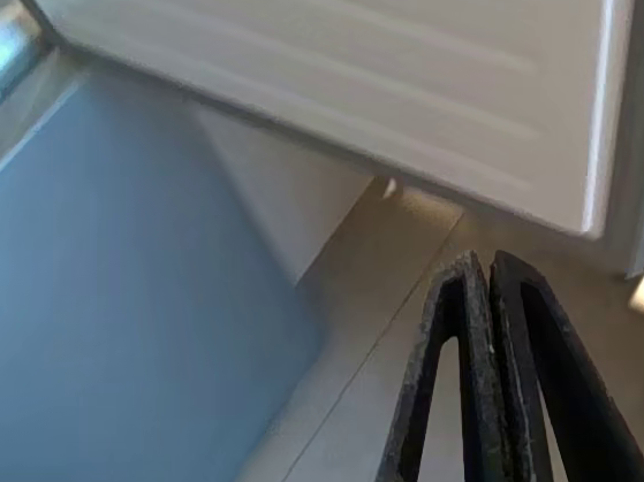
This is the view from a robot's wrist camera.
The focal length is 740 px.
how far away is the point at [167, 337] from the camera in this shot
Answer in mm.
977 millimeters
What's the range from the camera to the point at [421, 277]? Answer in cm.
131.2 centimeters
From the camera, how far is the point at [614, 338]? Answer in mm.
1168 millimeters
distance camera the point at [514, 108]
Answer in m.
0.409 meters
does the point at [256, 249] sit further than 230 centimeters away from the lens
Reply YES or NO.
NO
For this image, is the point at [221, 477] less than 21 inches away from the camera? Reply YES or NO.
NO
